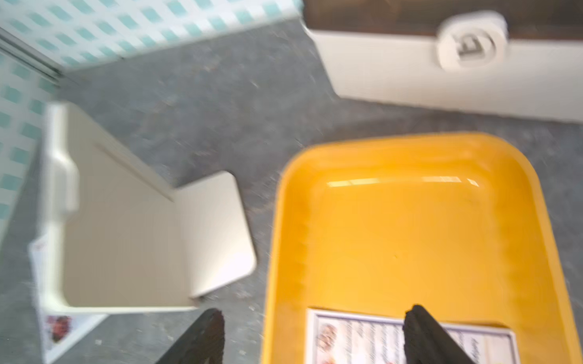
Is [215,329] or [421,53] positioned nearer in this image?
[215,329]

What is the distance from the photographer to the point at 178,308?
1.109ft

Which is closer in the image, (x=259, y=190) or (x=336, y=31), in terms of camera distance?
(x=336, y=31)

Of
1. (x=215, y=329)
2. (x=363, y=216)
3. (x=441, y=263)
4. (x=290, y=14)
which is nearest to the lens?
(x=215, y=329)

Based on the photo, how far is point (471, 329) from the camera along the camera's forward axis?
0.258 meters

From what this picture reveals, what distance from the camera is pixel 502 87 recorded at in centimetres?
25.9

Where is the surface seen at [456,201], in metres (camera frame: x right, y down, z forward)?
(0.196, 0.021, 0.298)

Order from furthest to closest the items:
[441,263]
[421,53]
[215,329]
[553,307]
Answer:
[441,263] > [421,53] > [553,307] > [215,329]

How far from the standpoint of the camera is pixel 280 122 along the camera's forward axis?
0.423 meters

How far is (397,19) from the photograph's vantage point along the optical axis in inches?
9.22

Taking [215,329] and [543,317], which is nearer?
[215,329]

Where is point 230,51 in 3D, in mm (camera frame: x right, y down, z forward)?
(-113, -231, 508)

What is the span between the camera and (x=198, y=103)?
0.496 meters

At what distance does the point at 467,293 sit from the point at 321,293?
161 mm

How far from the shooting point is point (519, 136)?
295mm

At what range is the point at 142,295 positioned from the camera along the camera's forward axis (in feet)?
0.905

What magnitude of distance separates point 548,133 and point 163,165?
1.825 feet

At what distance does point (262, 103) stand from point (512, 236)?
37.8cm

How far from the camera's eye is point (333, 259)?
0.331m

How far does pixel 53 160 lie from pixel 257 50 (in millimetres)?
356

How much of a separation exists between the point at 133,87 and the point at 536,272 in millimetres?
694

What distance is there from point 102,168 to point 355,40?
27.6 cm

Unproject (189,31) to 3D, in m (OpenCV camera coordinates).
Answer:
(-0.217, -0.304, 0.589)
